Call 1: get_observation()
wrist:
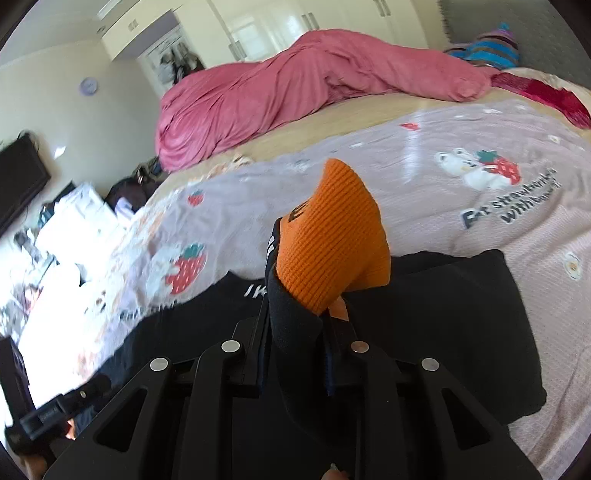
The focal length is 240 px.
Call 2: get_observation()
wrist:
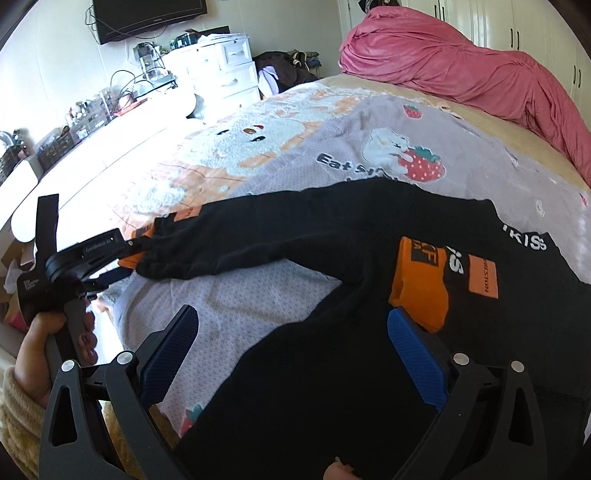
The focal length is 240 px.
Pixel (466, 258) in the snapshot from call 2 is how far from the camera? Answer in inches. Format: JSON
{"result_in": 7.9}
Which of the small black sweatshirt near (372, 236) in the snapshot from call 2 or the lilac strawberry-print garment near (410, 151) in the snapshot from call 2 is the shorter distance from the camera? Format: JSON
{"result": "small black sweatshirt"}
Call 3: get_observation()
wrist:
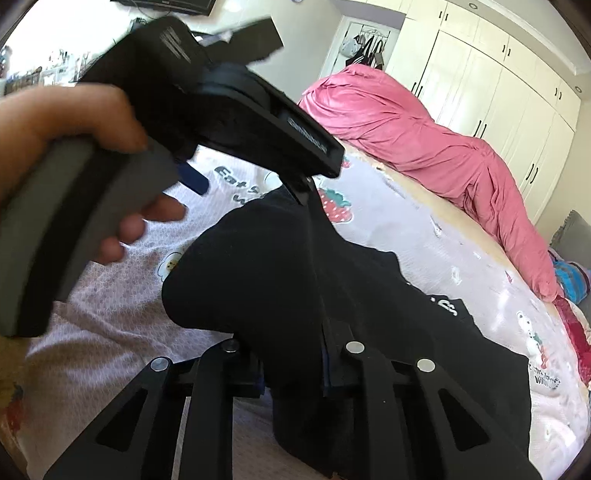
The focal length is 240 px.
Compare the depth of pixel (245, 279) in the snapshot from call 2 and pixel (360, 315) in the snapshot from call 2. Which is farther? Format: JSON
{"result": "pixel (245, 279) in the snapshot from call 2"}
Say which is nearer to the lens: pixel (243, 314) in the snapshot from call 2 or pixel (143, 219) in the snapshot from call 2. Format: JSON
{"result": "pixel (243, 314) in the snapshot from call 2"}
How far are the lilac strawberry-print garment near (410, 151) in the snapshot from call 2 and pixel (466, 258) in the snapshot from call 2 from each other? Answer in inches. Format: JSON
{"result_in": 9.6}
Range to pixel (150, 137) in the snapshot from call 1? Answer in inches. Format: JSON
{"result_in": 89.1}
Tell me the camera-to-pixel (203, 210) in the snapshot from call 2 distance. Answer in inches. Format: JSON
{"result_in": 12.0}
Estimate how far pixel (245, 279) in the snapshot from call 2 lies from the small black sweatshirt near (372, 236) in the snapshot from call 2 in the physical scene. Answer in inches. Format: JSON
{"result_in": 5.1}
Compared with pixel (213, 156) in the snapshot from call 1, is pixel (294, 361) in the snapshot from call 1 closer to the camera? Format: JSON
{"result": true}
